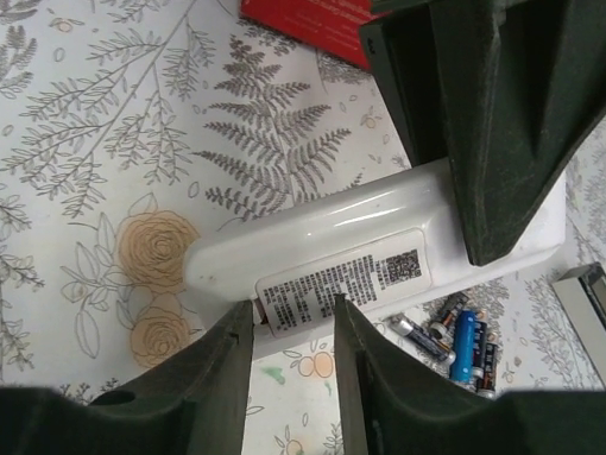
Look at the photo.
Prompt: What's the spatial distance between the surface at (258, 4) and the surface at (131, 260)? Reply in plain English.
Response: They're about 16.2 cm apart.

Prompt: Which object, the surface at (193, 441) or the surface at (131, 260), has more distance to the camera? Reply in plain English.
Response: It's the surface at (131, 260).

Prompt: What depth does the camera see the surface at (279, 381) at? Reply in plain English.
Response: About 22.2 cm from the camera.

